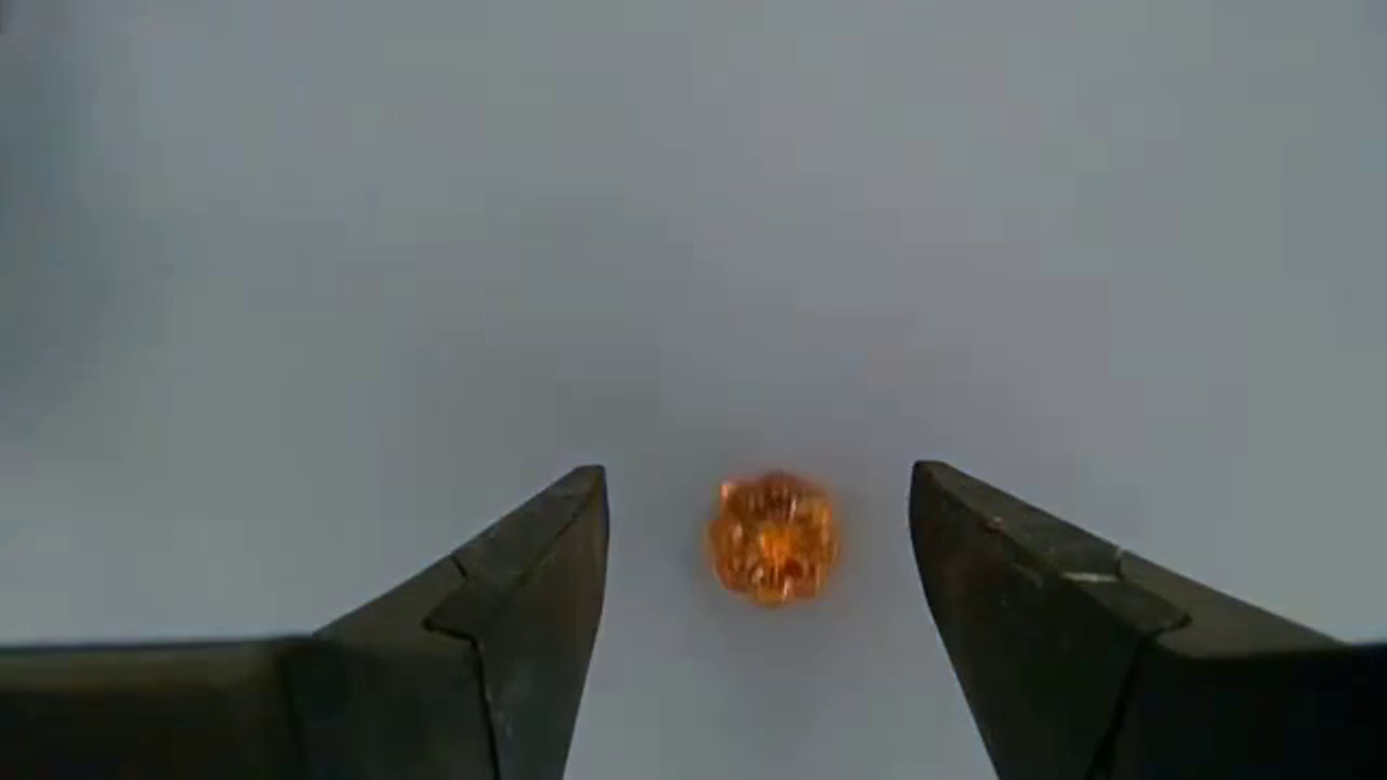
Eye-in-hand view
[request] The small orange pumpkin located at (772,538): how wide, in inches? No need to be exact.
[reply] Probably around 1 inch.
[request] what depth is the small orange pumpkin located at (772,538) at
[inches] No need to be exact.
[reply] Depth: 5 inches.
